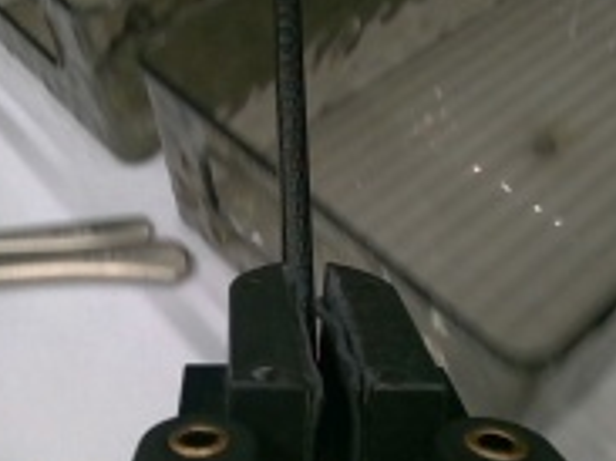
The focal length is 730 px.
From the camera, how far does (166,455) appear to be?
0.065 m

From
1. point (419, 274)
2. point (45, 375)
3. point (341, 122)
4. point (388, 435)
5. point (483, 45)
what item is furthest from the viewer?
point (483, 45)

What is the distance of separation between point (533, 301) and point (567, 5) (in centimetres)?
17.1

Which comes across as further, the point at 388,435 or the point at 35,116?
the point at 35,116

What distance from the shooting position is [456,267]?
263 millimetres

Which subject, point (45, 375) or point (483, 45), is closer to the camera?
point (45, 375)

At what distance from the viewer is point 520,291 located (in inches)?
10.08

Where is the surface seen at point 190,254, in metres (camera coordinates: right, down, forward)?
(-0.044, 0.009, 0.266)

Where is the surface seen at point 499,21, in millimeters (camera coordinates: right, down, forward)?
(86, -95, 351)

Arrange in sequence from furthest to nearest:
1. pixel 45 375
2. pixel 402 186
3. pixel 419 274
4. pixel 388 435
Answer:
1. pixel 402 186
2. pixel 419 274
3. pixel 45 375
4. pixel 388 435

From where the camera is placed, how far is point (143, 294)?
0.260m

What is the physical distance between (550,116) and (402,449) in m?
0.262

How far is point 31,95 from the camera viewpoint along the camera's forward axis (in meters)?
0.331

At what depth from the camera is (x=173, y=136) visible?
23.5cm

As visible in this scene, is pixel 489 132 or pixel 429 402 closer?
pixel 429 402

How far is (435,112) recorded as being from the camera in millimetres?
314

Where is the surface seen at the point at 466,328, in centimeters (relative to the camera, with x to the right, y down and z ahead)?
(3.3, 2.1, 16.0)

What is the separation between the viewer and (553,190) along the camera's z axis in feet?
0.932

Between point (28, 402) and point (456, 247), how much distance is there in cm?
15.8

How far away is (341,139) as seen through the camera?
306mm

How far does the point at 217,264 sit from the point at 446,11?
159 mm

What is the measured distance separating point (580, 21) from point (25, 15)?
0.806 ft

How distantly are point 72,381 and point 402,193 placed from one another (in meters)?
0.140
